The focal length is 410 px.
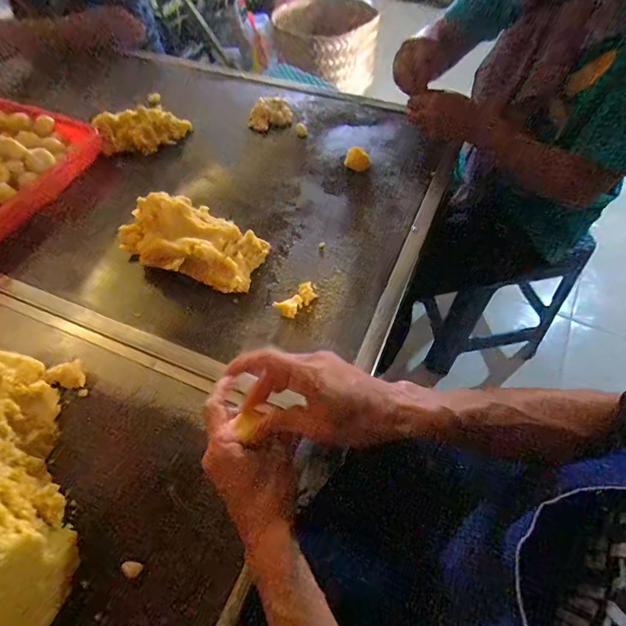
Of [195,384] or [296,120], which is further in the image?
[296,120]

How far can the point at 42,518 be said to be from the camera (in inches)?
13.54

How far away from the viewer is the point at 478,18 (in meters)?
0.855

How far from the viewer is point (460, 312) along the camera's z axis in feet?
3.845

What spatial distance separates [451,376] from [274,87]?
96.3cm

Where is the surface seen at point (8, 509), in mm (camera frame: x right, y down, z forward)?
(-246, 159, 328)

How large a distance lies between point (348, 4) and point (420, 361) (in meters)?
1.675

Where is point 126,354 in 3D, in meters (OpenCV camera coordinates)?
(-0.221, 0.049, 0.481)

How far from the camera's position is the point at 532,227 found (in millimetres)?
839

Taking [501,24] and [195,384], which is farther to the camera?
[501,24]

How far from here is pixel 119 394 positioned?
459 mm

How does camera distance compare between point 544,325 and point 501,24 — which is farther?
point 544,325

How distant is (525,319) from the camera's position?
1.243m

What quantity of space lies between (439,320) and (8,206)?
1035 millimetres

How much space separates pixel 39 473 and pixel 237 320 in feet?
0.881

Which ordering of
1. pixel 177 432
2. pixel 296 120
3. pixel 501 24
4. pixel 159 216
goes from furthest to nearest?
pixel 501 24
pixel 296 120
pixel 159 216
pixel 177 432

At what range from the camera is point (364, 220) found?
0.590 meters

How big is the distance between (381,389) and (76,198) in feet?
1.802

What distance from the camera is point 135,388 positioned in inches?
18.15

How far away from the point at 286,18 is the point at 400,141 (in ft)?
4.243

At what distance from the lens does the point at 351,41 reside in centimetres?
160.3

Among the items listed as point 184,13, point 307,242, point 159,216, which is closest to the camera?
point 159,216

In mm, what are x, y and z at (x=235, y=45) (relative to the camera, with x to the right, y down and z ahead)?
(-354, -1222, 1850)
